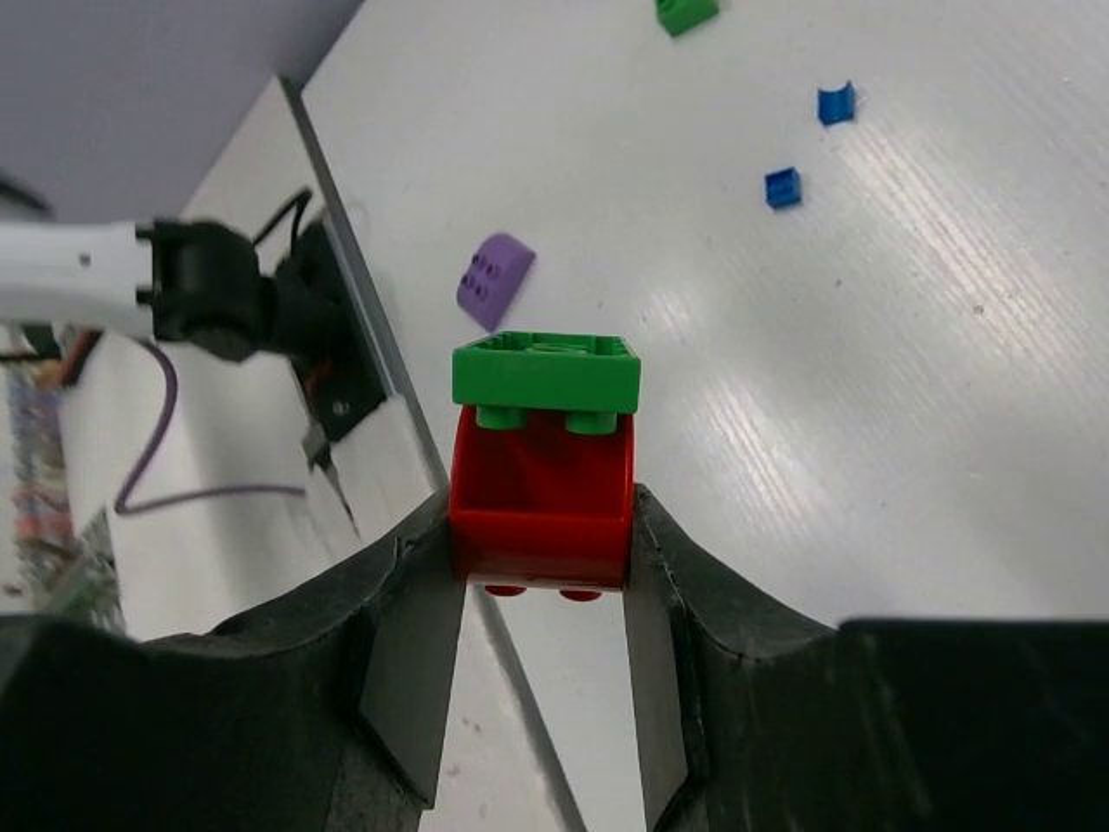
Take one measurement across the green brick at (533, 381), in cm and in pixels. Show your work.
True span ≈ 3.1 cm
Edge pixels: (453, 378), (638, 387)
Span in the image = √((638 − 453)² + (387 − 378)²) = 185 px
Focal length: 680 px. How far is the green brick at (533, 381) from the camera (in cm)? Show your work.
Distance = focal length × true span / span in the image = 680 × 3.1 / 185 = 11.4 cm
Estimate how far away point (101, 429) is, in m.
0.858
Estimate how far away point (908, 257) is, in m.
0.318
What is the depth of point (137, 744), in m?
0.042
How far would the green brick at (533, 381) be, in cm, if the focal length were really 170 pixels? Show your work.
Distance = focal length × true span / span in the image = 170 × 3.1 / 185 = 2.8 cm
